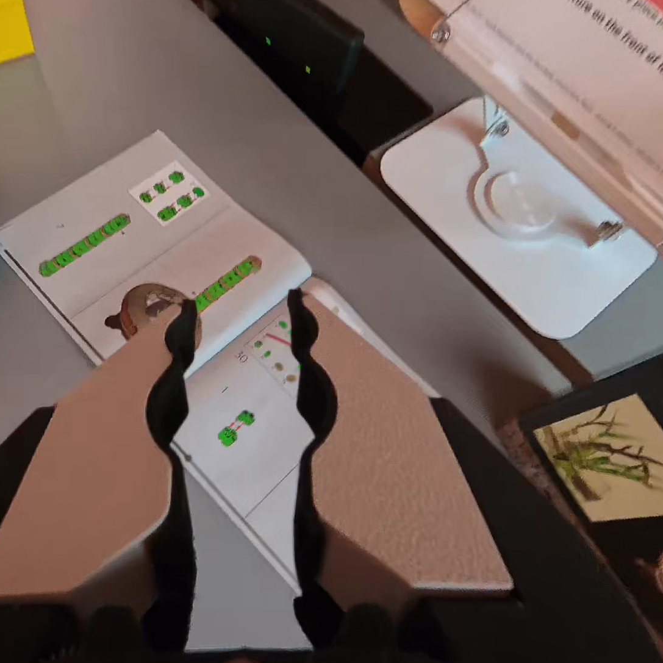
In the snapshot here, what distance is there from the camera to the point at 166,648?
0.904ft

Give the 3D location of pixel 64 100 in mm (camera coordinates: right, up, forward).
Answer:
(-244, 210, 418)

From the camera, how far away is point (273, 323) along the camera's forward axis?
1.233ft

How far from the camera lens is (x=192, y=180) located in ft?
1.366

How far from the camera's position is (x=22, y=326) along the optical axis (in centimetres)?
32.9

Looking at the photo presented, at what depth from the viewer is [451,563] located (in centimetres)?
6.9

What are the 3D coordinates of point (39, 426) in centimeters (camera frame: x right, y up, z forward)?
(-5.3, -1.7, 8.1)

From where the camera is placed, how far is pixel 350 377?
0.104 metres

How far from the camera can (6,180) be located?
372 millimetres

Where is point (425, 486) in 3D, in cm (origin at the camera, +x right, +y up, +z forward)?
(1.4, -2.5, 8.1)

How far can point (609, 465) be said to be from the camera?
1.042ft

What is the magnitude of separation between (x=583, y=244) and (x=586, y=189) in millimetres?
61

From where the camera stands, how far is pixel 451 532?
7.4 centimetres
